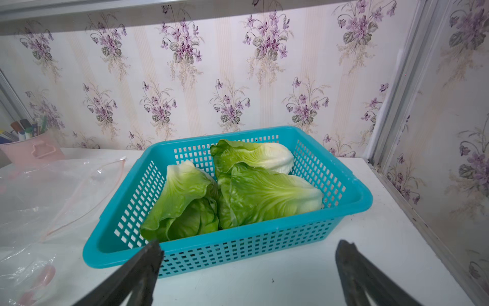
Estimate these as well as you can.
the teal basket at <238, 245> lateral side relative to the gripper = Left
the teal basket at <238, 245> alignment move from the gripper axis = Left 0.01 m / down 0.12 m
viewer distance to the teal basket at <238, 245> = 0.24 m
